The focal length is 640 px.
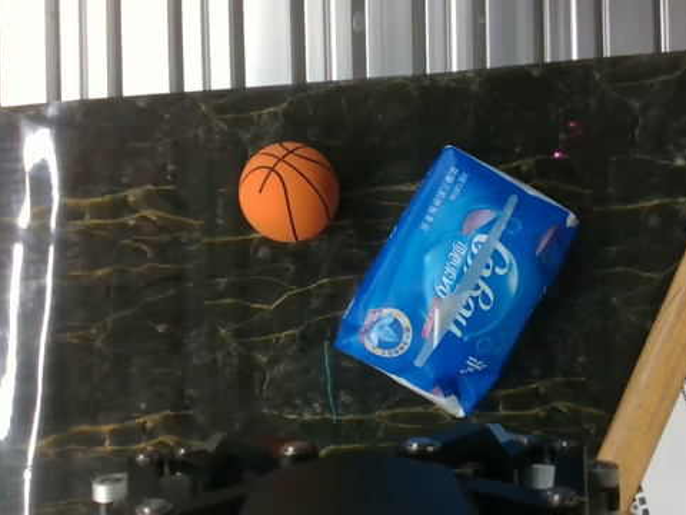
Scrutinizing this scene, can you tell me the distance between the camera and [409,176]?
0.42m

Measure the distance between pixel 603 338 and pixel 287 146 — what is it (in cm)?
23.9

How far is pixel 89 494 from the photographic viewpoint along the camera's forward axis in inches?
16.83

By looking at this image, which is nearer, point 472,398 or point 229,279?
point 472,398

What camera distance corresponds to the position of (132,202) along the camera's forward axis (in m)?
0.42

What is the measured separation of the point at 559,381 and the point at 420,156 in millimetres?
173

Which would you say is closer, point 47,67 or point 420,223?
point 420,223

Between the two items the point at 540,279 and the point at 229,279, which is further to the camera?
the point at 229,279

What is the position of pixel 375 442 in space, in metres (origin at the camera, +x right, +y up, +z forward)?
(0.021, -0.121, 0.424)

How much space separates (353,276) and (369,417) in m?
0.09

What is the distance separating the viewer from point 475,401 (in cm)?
38.8

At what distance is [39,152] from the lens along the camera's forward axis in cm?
42.6

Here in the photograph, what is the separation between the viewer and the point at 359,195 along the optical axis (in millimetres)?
423

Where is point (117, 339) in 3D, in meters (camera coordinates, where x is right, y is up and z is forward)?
(-0.145, -0.053, 0.426)

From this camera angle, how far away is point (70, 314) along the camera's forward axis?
426 millimetres

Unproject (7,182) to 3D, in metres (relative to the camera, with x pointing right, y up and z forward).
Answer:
(-0.215, 0.048, 0.426)

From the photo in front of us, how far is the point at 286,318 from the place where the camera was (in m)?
0.42

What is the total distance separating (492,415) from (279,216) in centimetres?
19.2

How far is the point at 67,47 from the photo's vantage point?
0.43 meters

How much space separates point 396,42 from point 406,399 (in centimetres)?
23.5

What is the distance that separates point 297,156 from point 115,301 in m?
0.16
